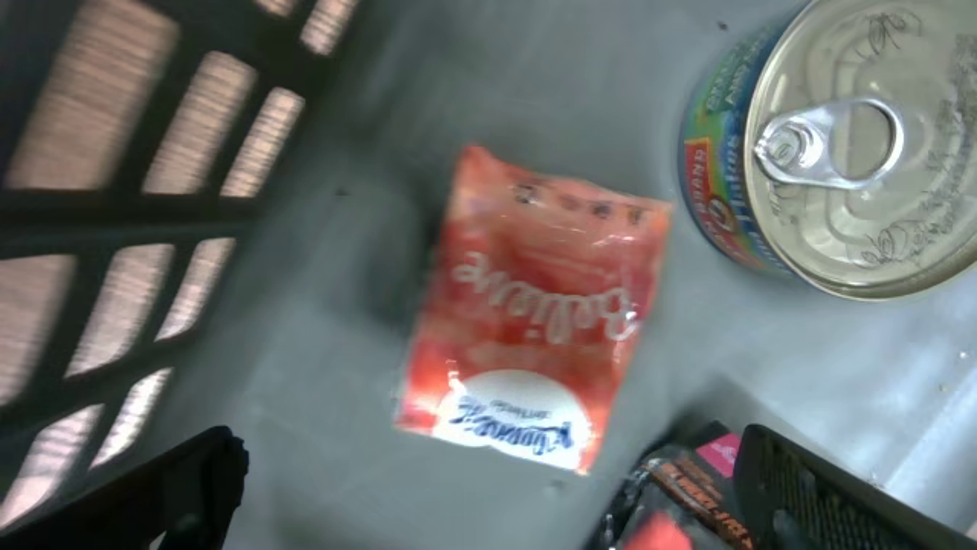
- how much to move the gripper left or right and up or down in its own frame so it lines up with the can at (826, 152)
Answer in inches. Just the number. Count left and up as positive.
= -3.1, 1.9
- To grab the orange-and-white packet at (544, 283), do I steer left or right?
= right
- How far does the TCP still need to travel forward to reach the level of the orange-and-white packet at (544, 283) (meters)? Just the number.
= 0.027
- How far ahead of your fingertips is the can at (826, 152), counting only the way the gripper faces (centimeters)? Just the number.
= 4.4
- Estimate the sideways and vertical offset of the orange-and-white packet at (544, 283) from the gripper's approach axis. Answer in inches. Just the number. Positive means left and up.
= -0.5, 0.9
